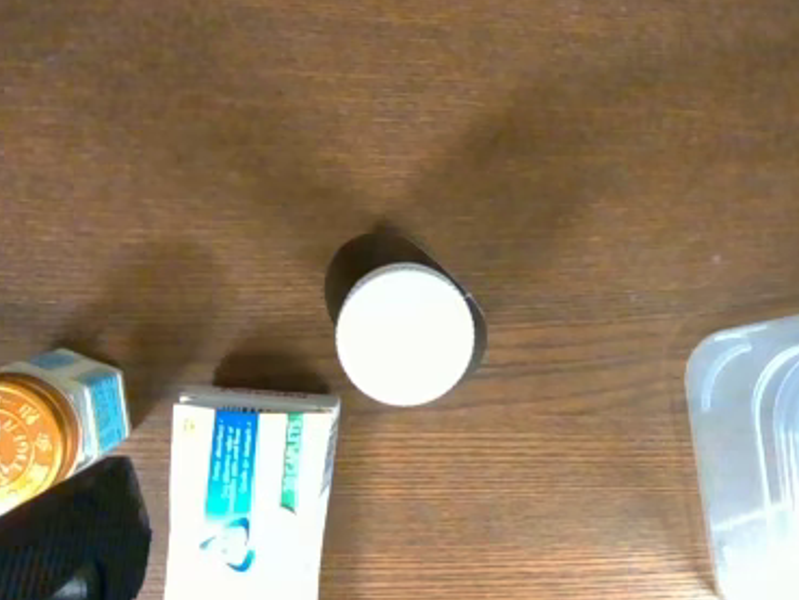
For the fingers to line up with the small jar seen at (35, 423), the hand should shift 5 inches left.
